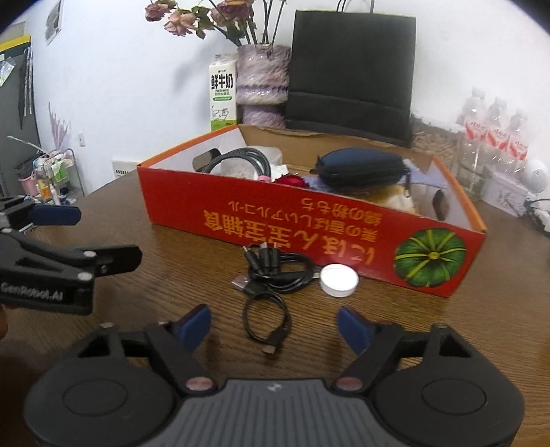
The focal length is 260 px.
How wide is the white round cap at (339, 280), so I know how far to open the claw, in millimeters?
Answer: About 31 millimeters.
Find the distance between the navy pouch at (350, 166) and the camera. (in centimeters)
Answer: About 17.6 centimeters.
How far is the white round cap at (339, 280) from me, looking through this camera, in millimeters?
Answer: About 195 millimeters.
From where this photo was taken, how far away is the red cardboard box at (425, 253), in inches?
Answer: About 6.8 inches.
